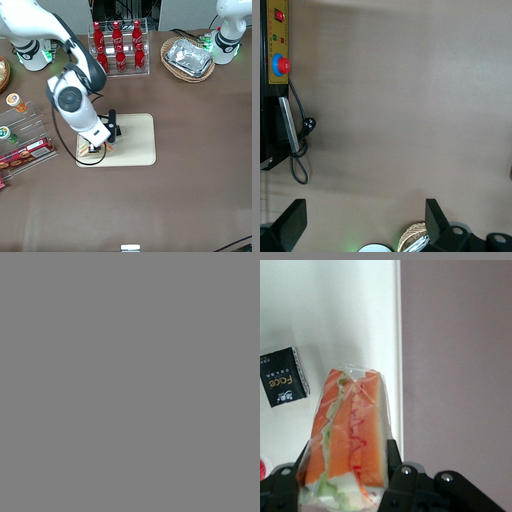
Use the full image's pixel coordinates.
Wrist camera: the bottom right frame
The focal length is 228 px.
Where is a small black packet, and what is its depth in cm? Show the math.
Position in the image: (282, 377)
Endpoints: (273, 352), (291, 401)
Size in pixels = sqrt((291 - 273)^2 + (401 - 352)^2) = 52 px
Real size: about 7.1 cm
Distance from the camera = focal length * real size / size in pixels = 228 * 7.1 / 52 = 31.1 cm
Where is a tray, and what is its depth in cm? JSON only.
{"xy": [307, 300], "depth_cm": 32.3}
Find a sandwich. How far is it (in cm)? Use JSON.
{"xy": [349, 430], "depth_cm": 12.7}
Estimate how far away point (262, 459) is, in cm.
34.1
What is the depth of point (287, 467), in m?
0.109
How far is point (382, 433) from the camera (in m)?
0.127
